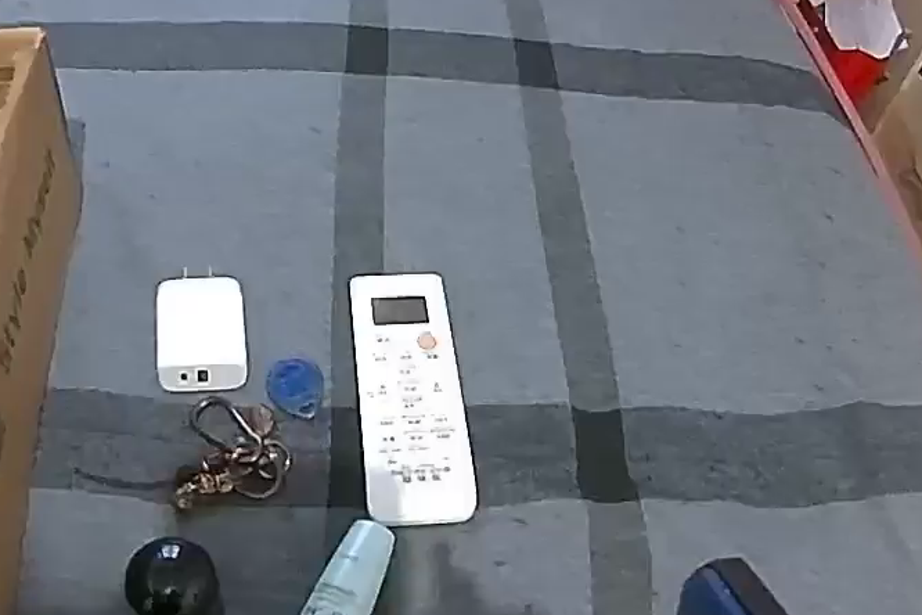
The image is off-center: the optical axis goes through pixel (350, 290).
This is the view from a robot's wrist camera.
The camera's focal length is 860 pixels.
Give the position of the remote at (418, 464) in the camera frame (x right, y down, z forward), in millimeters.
(35, 61, 366)

